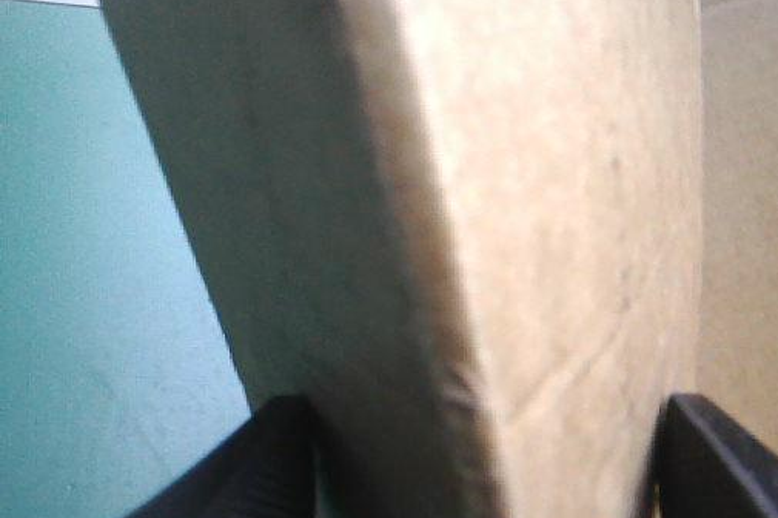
1. relative position of the brown cardboard box near (425, 125) wrt fingertips in gripper coords
Use centimeters.
0.7cm to the left, 5.8cm up, 3.3cm back.
